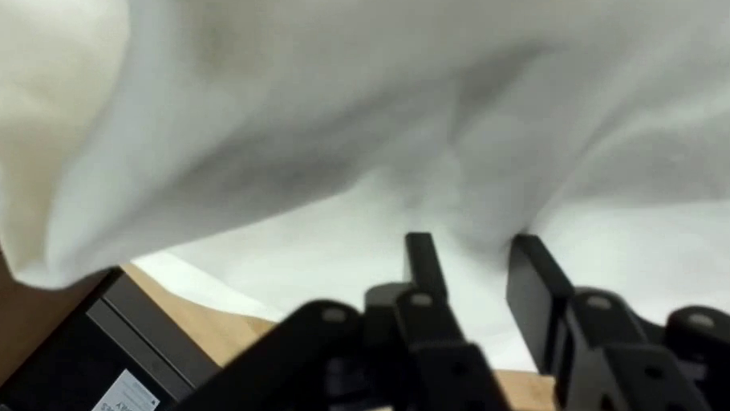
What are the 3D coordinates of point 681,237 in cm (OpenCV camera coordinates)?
(9.1, 0.9, 16.8)

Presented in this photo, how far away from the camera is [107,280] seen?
2.464m

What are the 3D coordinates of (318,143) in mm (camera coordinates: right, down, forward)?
(-14, -19, 178)

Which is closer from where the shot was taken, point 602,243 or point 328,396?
point 328,396

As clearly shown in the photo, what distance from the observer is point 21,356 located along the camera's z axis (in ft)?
7.094

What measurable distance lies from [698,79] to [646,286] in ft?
0.215

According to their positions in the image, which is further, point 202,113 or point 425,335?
point 202,113

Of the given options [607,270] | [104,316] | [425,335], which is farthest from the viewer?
[104,316]

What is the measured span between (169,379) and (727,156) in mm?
2708

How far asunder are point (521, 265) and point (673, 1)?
7.4cm

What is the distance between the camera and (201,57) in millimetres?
165

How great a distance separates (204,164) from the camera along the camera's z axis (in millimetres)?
177

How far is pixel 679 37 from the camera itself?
0.136 metres

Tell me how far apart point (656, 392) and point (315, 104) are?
0.375 feet

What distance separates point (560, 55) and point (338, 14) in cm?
5.7

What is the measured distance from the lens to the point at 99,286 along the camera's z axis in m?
2.433

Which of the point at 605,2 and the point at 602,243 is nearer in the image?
the point at 605,2

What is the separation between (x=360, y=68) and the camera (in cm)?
16.2

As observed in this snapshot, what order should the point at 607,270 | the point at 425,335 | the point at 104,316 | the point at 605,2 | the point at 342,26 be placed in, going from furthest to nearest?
the point at 104,316, the point at 607,270, the point at 342,26, the point at 605,2, the point at 425,335

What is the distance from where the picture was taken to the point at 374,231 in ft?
0.659

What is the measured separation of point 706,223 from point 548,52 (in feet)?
0.224

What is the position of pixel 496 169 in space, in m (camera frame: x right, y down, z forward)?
(0.038, -0.010, 0.168)

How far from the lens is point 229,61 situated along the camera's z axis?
165mm
